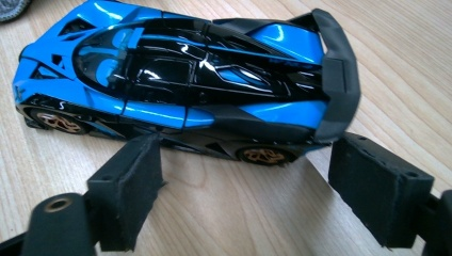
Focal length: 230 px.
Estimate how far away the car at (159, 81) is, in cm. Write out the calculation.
Real span ≈ 12.5 cm
Opposite edges: (16, 75), (359, 90)
Apparent span = √((359 - 16)² + (90 - 75)²) = 343 px
Depth = focal length × real span / apparent span = 230 × 12.5 / 343 = 8.4 cm
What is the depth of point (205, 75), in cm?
8.0
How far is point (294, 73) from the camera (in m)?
0.082
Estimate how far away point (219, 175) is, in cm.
10.5
